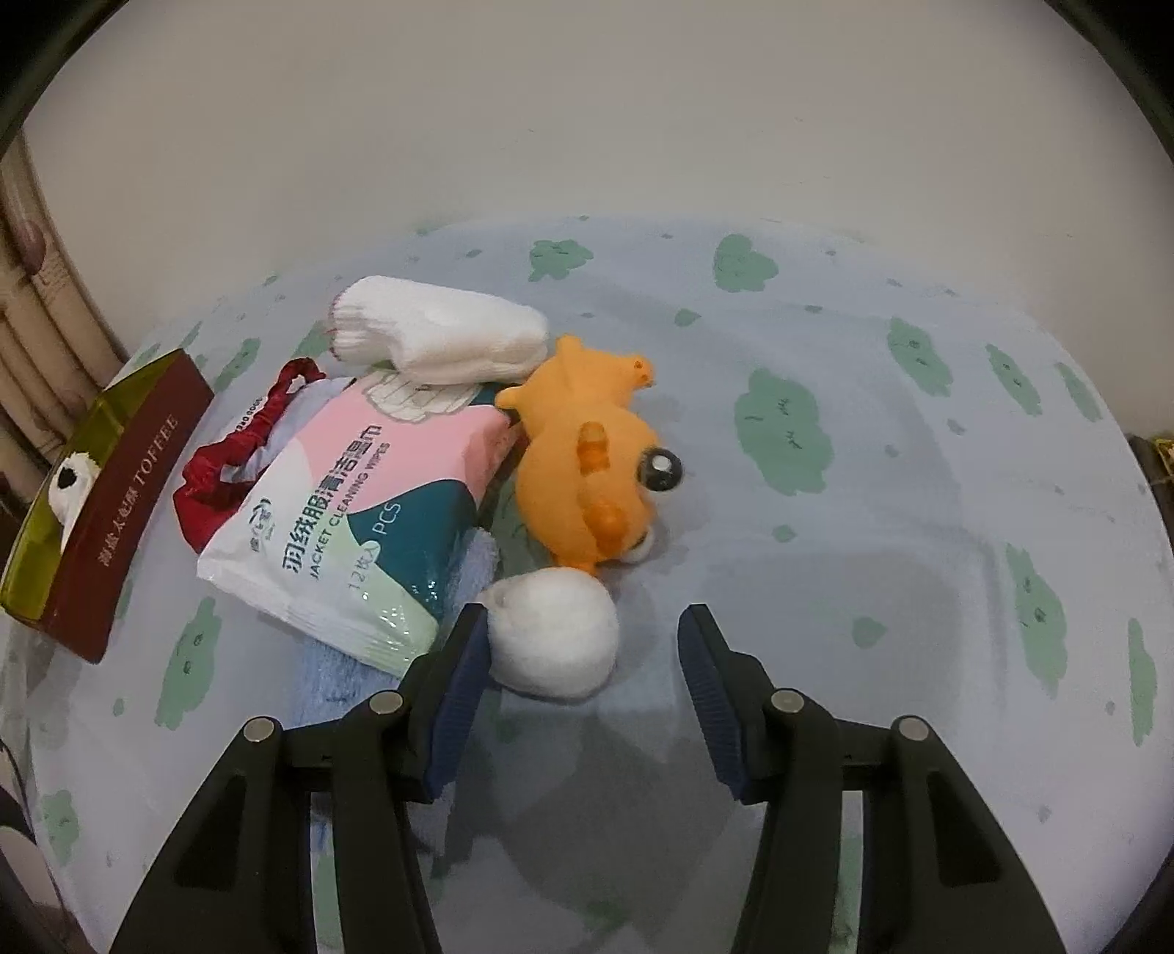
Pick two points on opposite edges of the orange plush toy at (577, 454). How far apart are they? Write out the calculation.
Physical size ≈ 4.1 cm
Edge pixels: (517, 472), (654, 432)
Size in pixels = √((654 - 517)² + (472 - 432)²) = 143 px
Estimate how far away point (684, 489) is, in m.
0.16
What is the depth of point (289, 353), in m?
0.27
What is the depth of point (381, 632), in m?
0.10
